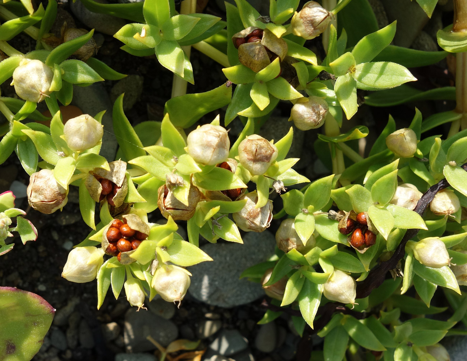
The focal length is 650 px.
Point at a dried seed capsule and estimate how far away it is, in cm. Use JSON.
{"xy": [32, 80], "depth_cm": 13.3}
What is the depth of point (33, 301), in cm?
15.3
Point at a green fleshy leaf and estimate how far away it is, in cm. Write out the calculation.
Position in the image: (381, 75)
Edges: (353, 76), (415, 78)
Span in the image = √((415 - 353)² + (78 - 76)²) = 62 px
True span ≈ 1.4 cm
Distance = focal length · true span / span in the image = 650 · 1.4 / 62 = 14.7 cm
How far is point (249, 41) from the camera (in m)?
0.138
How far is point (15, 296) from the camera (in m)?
0.152
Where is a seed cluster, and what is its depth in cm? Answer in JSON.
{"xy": [123, 238], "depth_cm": 13.1}
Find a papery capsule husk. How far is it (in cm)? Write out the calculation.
Position in the image: (260, 49)
Edges: (238, 51), (287, 47)
Span in the image = √((287 - 238)² + (51 - 47)²) = 49 px
True span ≈ 1.0 cm
Distance = focal length · true span / span in the image = 650 · 1.0 / 49 = 13.3 cm
